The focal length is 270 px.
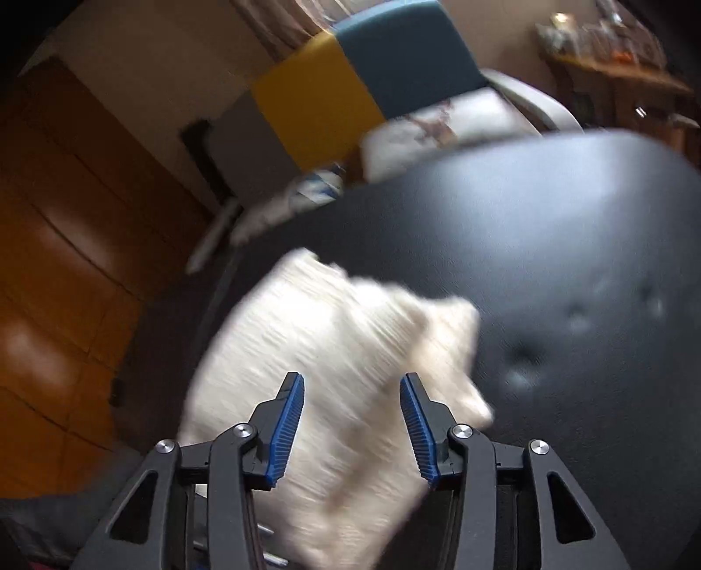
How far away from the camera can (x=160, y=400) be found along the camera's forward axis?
46.5 cm

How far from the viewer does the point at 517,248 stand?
219 mm

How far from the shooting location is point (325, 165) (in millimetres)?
874

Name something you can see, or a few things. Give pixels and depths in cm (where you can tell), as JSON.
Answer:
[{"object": "deer-print pillow", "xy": [447, 127], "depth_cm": 54.6}, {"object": "sweater", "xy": [342, 342]}]

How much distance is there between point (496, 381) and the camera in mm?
173

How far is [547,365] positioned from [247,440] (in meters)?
0.197

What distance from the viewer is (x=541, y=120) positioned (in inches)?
14.88

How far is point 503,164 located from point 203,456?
42.4cm

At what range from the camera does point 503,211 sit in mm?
251

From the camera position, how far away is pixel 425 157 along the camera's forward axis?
1.885 feet

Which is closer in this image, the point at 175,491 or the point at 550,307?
the point at 175,491

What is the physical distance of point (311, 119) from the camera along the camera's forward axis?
0.747 meters

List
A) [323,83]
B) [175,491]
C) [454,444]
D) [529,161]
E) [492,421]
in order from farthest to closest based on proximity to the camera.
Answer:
[323,83], [529,161], [492,421], [454,444], [175,491]

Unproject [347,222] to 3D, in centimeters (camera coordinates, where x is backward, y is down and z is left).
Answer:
(-40.7, -12.7, 0.1)

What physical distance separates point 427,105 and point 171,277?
1.317 metres

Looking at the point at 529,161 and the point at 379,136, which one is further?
the point at 379,136

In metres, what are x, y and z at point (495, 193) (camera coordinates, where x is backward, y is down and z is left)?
(-0.273, -0.136, -0.181)

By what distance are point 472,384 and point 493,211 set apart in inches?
7.78
